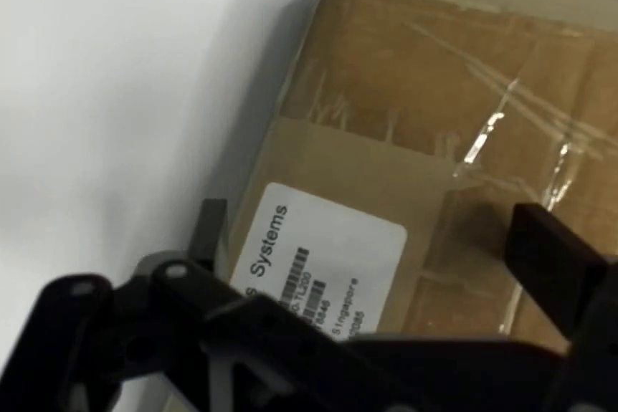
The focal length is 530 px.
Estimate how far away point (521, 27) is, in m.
0.17
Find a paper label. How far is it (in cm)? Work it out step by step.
Position in the image: (322, 251)
Opposite edges: (247, 240), (389, 289)
Size in pixels = sqrt((389 - 247)^2 + (289 - 240)^2) = 150 px
Physical size: about 5.0 cm
Distance from the camera = focal length * physical size / size in pixels = 530 * 5.0 / 150 = 17.7 cm
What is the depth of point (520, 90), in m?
0.17
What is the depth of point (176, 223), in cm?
23.3
